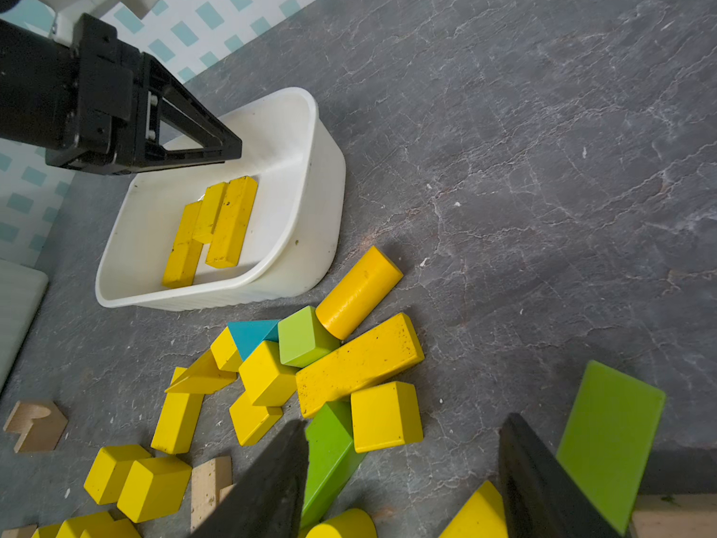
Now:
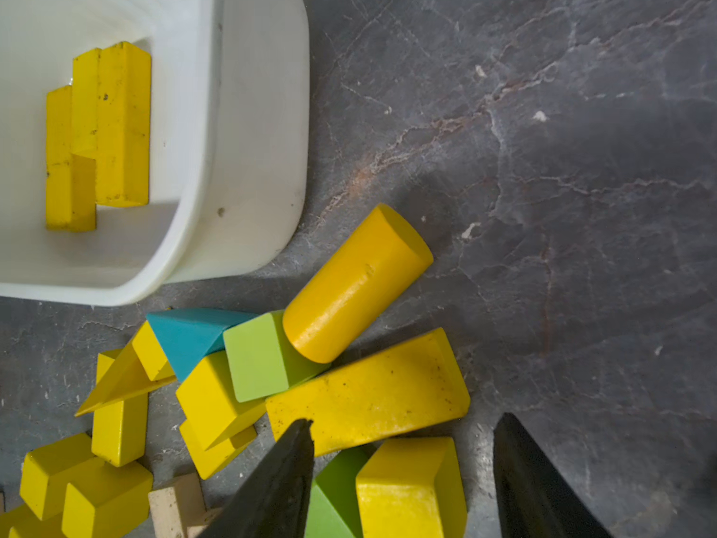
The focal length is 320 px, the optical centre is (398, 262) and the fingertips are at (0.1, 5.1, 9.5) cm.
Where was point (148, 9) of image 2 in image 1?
[264, 160]
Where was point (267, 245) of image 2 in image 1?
[312, 274]
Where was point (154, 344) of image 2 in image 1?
[228, 340]
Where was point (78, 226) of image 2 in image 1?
[183, 281]
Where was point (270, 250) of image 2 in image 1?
[312, 279]
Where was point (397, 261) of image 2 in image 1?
[385, 272]
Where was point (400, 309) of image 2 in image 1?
[385, 310]
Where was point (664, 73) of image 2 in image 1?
[509, 182]
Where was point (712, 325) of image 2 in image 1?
[544, 294]
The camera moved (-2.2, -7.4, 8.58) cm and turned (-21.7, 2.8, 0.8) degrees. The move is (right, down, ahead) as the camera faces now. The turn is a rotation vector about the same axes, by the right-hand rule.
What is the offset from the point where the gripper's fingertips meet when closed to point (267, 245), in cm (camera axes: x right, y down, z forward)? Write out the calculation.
In image 1: (312, 274)
Lens distortion: small
Without the rotation = (312, 274) rotated by (21.7, -2.8, -0.8) degrees = (288, 149)
Disparity in y = 149 - 245 = -96 px
Pixels from centre = 149 - 262 = -113 px
Depth = (focal length · move down - pixels from centre · move ahead) / disparity = (320 · (-7.4) - (-113) · 8.58) / (-96) = (-2368 - (-969.54)) / (-96) = -1398.46 / (-96) = 14.6 cm
Right of the camera = (x - centre x) · depth / focal length = (267 - 398) · 14.6 / 320 = -6.0 cm
Down from the camera = (y - centre y) · depth / focal length = (245 - 262) · 14.6 / 320 = -0.8 cm
From the fingertips = (right, down, depth) - fingertips = (-6.0, -0.8, 14.6) - (0.1, 5.1, 9.5) = (-6.1, -5.9, 5.1) cm
Between the fingers? no
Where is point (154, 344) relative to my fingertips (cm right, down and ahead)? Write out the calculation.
In image 1: (228, 340)
Lens distortion: small
Without the rotation = (228, 340) rotated by (21.7, -2.8, -0.8) degrees = (211, 220)
Disparity in y = 220 - 344 = -124 px
Pixels from centre = 220 - 262 = -42 px
Depth = (focal length · move down - pixels from centre · move ahead) / disparity = (320 · (-7.4) - (-42) · 8.58) / (-124) = (-2368 - (-360.36)) / (-124) = -2007.64 / (-124) = 16.2 cm
Right of the camera ≈ -12.4 cm
Down from the camera ≈ 3.9 cm
From the fingertips = (right, down, depth) - fingertips = (-12.4, 3.9, 16.2) - (0.1, 5.1, 9.5) = (-12.5, -1.2, 6.7) cm
Between the fingers? no
